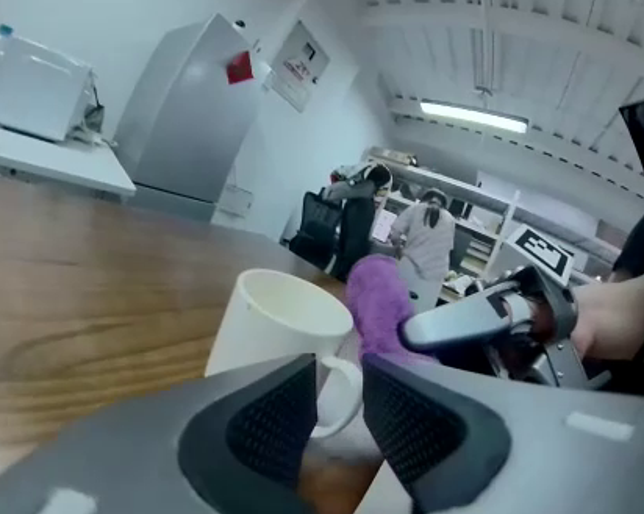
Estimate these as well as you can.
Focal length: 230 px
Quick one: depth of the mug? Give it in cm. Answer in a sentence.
I'd say 12 cm.
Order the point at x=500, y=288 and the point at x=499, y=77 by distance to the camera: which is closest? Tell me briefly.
Should be the point at x=500, y=288.
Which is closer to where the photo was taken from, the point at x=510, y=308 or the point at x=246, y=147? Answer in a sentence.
That's the point at x=510, y=308.
